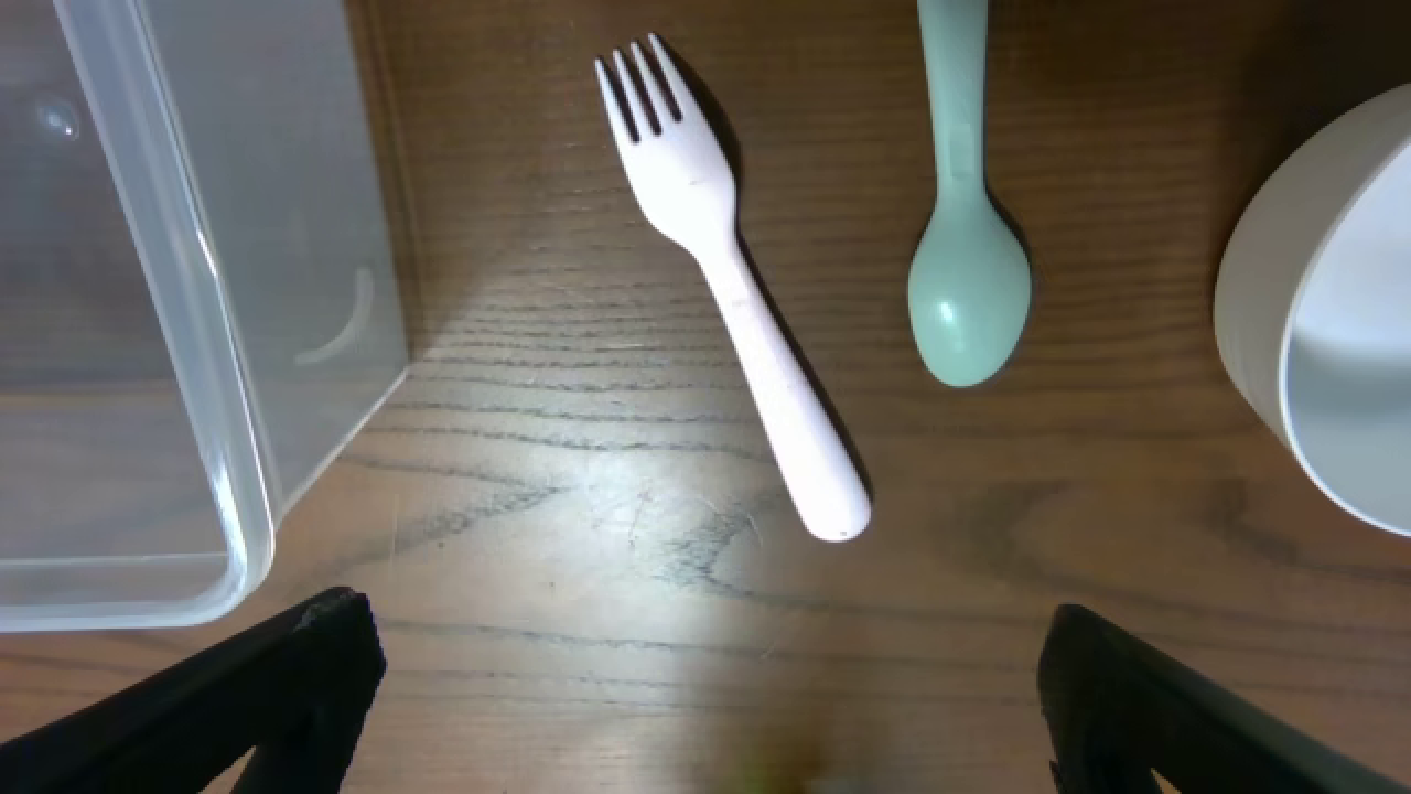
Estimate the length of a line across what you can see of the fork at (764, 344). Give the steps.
True size ≈ 15.7 cm
Endpoints: (616, 49), (858, 532)
Size in the image = √((858 - 616)² + (532 - 49)²) = 540 px
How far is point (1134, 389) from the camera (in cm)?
21.4
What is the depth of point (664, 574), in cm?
24.5
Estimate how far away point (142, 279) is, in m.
0.208
